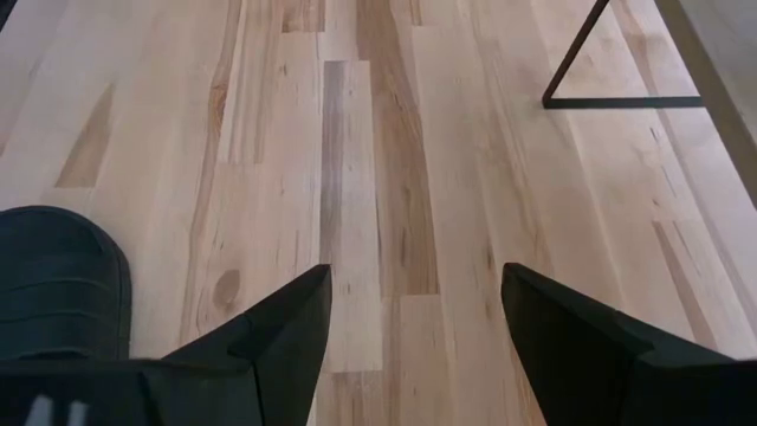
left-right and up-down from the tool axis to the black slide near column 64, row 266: Left: 209 millimeters, down: 56 millimeters.
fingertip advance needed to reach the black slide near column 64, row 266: 111 millimeters.
